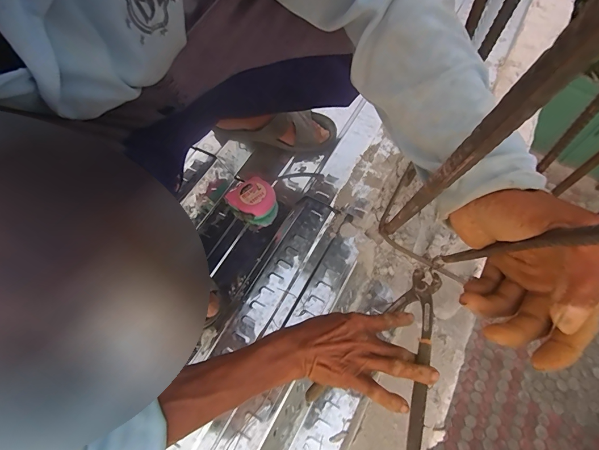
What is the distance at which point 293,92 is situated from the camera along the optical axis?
46.8 centimetres

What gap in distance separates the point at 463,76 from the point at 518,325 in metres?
0.187

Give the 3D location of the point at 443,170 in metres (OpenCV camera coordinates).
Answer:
(0.092, -0.035, 0.212)

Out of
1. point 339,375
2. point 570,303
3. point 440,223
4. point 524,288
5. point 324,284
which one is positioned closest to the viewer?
point 570,303

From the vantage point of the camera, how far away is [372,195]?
59.6 centimetres

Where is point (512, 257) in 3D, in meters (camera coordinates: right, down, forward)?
(0.168, 0.025, 0.262)

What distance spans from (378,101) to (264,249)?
1.235 feet

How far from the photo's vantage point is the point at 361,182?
24.22 inches

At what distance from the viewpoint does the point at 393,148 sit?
645 millimetres

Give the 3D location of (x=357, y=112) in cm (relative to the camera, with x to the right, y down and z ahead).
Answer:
(12.1, -23.6, 69.3)

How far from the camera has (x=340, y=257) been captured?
56.3cm

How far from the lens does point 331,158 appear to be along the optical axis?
2.118ft

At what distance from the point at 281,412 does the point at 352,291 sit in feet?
0.687

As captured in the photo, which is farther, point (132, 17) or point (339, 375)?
point (339, 375)

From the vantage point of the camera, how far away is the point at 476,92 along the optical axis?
9.70 inches

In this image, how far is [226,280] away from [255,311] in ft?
0.343

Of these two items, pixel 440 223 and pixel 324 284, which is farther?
pixel 440 223

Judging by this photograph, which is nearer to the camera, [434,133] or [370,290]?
[434,133]

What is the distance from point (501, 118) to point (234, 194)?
20.93 inches

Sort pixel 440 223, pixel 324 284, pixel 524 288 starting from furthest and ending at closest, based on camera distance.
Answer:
pixel 440 223
pixel 324 284
pixel 524 288

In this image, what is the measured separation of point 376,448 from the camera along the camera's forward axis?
1.523 ft

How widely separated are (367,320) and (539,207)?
0.775 feet

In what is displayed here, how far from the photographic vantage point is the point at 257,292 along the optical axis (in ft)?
1.741
